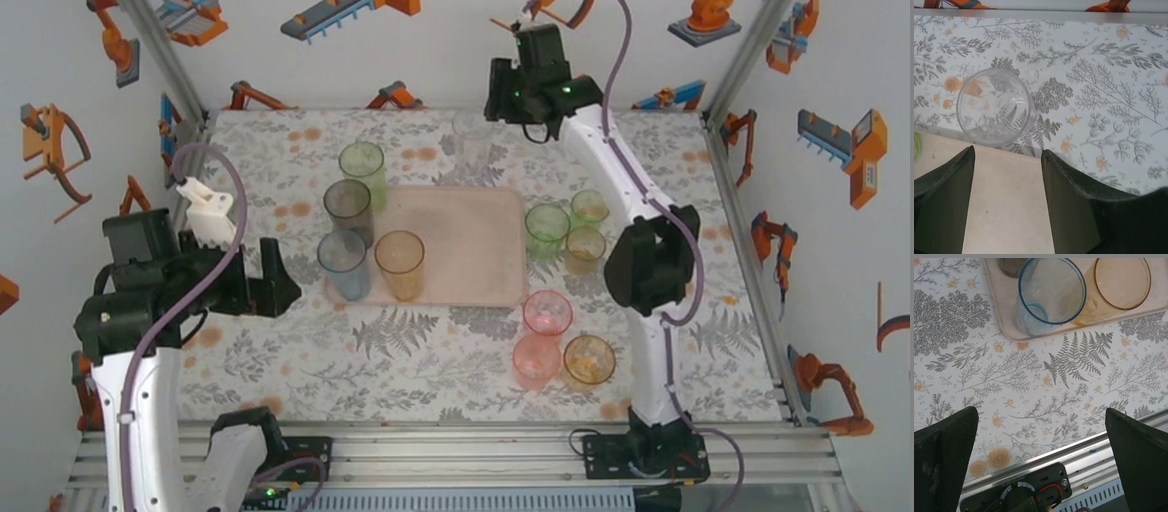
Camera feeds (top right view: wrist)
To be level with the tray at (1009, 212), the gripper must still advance 3 cm.
